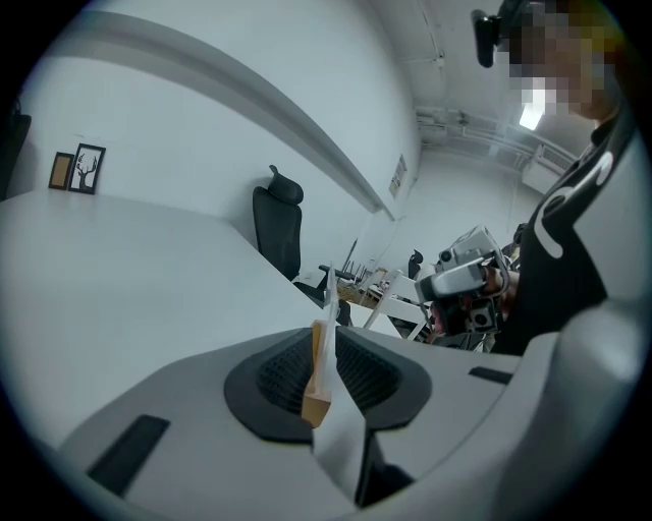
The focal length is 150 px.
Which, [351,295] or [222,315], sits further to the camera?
[351,295]

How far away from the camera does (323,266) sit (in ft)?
3.599

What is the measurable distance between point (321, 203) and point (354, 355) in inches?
50.49

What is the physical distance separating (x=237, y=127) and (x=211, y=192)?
0.367 metres

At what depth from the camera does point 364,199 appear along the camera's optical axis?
1.711 metres

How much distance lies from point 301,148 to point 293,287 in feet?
3.163

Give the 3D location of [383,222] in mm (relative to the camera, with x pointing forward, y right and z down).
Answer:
(2166, 871, -519)

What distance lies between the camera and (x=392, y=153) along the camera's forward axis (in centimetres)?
145.6

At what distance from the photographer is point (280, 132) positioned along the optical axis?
0.752 metres

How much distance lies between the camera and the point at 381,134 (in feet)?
3.910

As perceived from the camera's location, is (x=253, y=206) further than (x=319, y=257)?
No

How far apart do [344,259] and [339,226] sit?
1.739ft

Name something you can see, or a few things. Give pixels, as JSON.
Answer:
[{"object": "card", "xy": [329, 296]}, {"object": "wooden holder", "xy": [318, 383]}]

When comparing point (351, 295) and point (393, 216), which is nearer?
point (351, 295)

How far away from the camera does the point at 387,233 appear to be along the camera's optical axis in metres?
2.378

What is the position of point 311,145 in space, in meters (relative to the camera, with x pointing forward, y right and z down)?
(0.930, -0.094, -0.785)

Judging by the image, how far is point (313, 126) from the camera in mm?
764

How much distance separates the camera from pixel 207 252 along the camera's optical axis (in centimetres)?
33.4
